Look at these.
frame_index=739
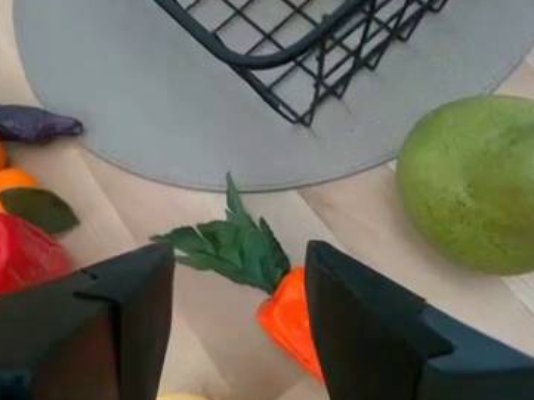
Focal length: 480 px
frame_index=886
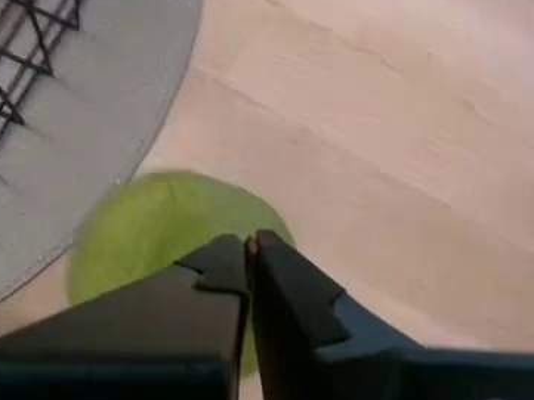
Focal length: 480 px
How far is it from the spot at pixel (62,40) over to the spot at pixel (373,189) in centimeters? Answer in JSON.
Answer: {"value_cm": 15.8}
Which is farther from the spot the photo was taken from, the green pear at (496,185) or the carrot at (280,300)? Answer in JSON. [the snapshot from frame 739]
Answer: {"value": "carrot"}
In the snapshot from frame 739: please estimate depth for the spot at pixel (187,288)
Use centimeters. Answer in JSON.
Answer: {"value_cm": 28.0}
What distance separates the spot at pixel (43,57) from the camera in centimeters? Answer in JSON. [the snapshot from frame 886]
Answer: {"value_cm": 19.1}
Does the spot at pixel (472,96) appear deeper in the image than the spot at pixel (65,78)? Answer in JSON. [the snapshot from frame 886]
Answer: {"value": true}
